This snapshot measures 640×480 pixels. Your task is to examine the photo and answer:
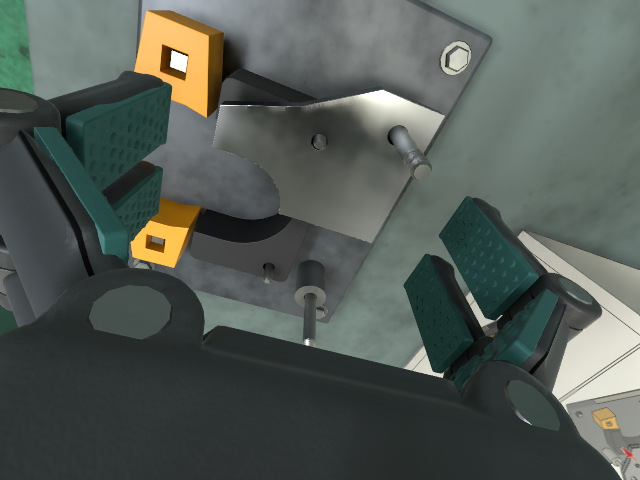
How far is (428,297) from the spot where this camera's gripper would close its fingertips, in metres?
0.060

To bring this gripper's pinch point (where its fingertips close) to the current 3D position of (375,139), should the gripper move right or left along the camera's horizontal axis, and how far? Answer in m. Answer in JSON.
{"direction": "right", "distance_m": 0.031}

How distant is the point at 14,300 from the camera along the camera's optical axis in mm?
71

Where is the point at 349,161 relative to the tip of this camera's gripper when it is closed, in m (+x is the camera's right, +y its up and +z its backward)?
(0.019, 0.025, -0.035)

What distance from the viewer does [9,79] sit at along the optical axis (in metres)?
0.965

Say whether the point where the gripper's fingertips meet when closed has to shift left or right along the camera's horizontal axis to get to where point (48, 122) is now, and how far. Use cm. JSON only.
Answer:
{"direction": "left", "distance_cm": 4.8}

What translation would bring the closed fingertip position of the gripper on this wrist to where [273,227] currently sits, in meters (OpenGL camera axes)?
(-0.025, -0.006, -0.079)

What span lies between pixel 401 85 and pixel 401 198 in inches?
3.26

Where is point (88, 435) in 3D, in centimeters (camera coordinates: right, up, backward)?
(-1.8, -1.5, -2.6)

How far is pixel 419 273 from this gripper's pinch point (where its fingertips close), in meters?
0.057

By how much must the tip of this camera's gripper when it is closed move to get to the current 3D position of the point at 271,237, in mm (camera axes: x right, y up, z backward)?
(-25, -12, -71)

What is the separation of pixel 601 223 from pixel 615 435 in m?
0.146

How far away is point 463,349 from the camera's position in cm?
10.9

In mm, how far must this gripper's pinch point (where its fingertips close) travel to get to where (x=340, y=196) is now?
50

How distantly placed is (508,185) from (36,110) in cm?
25.4

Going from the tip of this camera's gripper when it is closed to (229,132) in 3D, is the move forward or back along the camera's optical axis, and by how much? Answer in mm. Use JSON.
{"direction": "forward", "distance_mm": 27}

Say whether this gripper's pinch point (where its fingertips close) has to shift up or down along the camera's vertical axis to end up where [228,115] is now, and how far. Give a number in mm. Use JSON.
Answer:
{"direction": "up", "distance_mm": 43}

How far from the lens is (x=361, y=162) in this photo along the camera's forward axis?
0.538 feet

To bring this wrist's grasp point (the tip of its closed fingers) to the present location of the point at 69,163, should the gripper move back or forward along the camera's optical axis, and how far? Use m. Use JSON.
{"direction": "back", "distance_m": 0.073}

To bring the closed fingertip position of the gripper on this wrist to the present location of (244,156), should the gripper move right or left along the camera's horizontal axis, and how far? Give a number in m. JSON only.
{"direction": "left", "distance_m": 0.033}
